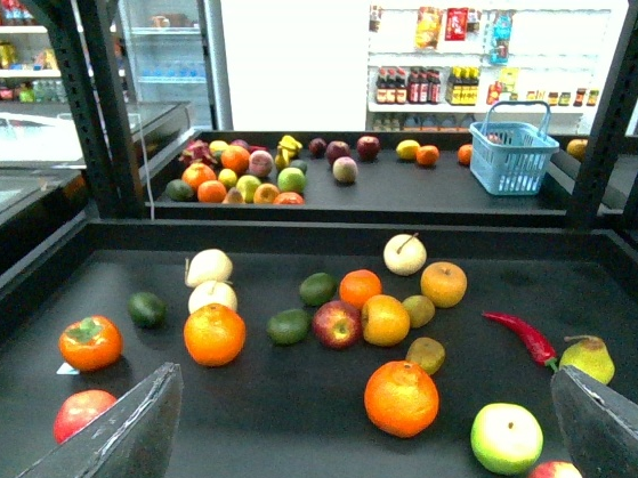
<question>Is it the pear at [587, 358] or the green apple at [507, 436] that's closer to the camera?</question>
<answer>The green apple is closest.</answer>
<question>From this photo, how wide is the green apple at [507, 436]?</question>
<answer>It measures about 8.5 centimetres.</answer>
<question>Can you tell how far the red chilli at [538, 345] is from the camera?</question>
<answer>It's roughly 74.6 centimetres from the lens.</answer>
